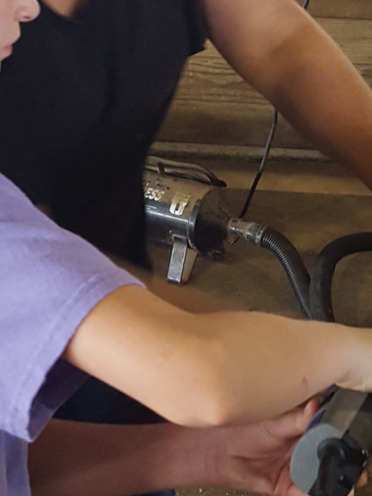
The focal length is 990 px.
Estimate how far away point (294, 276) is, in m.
2.363
